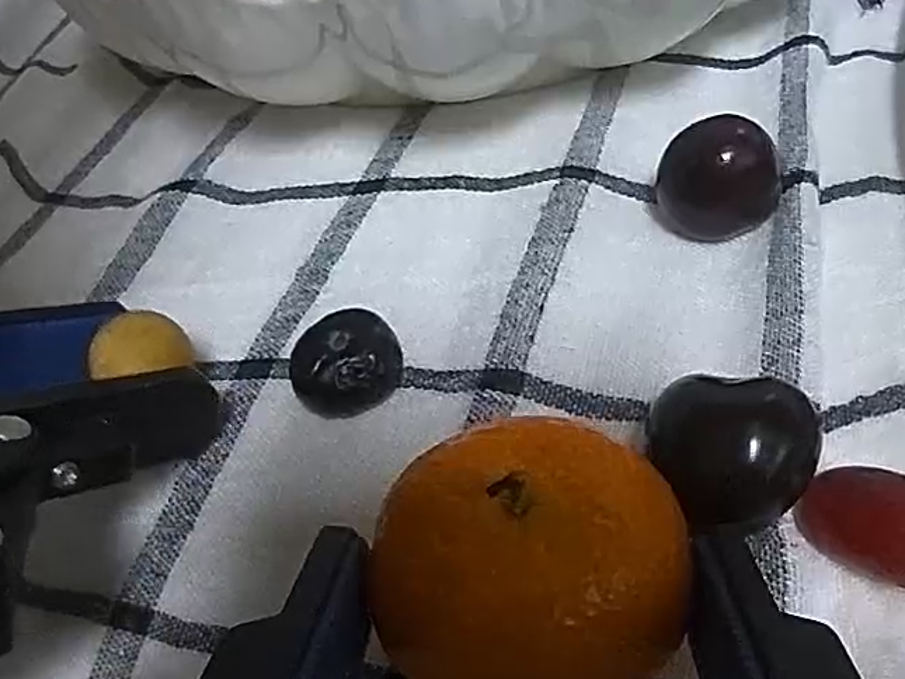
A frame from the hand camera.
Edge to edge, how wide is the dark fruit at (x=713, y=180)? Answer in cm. 2.7 cm
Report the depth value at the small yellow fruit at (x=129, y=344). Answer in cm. 15.4 cm
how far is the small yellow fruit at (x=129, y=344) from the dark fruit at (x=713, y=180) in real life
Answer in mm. 123 mm
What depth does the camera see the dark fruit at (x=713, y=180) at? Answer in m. 0.179 m
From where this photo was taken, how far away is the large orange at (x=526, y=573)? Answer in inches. 4.0 in
